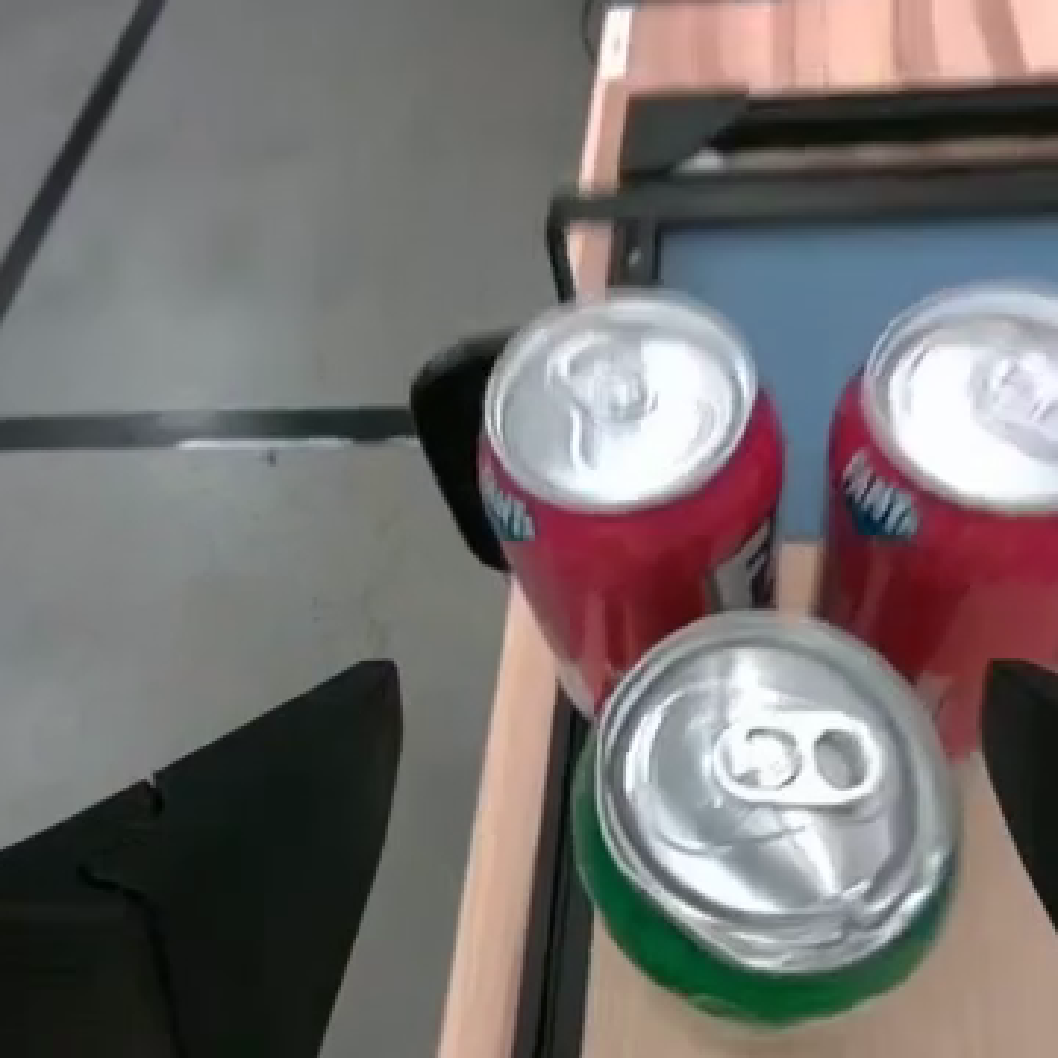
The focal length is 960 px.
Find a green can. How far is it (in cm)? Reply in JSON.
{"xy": [765, 812], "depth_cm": 13.8}
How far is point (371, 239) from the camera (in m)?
1.728
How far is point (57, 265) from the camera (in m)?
1.782
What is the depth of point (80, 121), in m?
2.008
